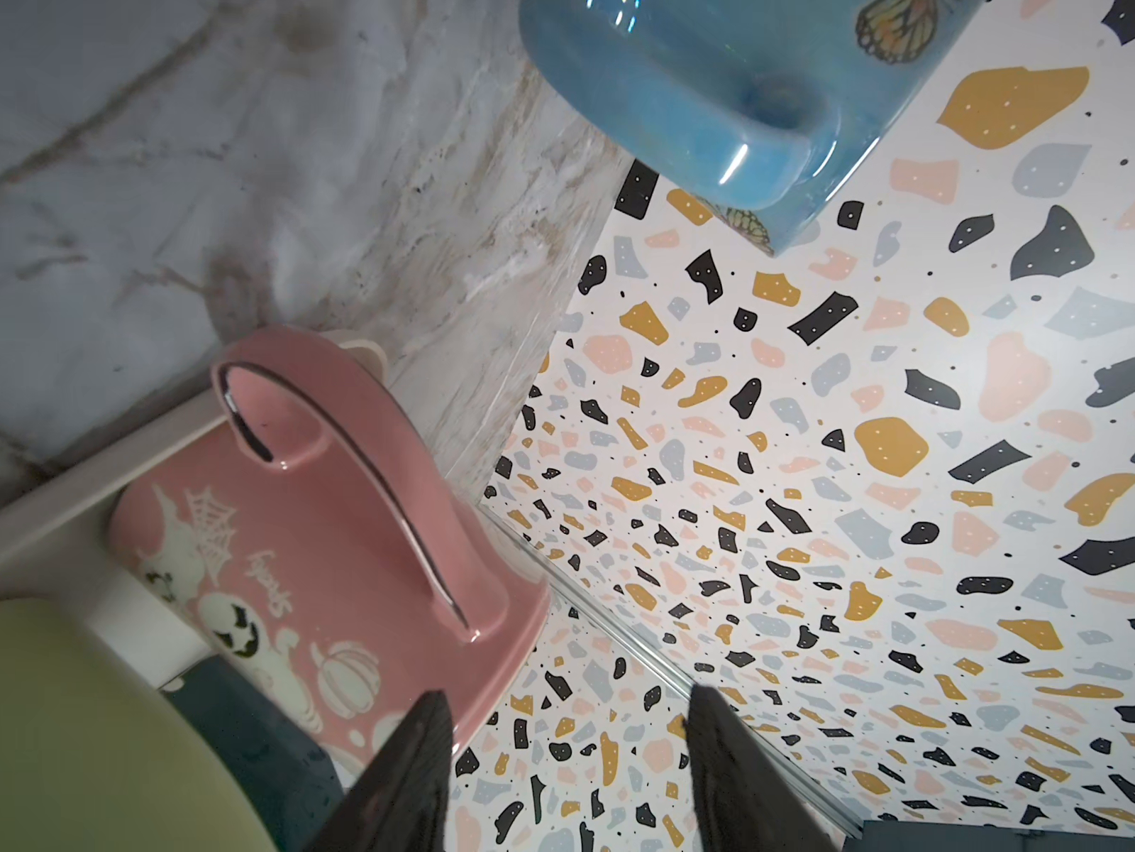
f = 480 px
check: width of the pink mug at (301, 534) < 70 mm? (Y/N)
N
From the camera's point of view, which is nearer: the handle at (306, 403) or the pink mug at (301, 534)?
the handle
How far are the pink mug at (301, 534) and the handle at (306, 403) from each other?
about 44 mm
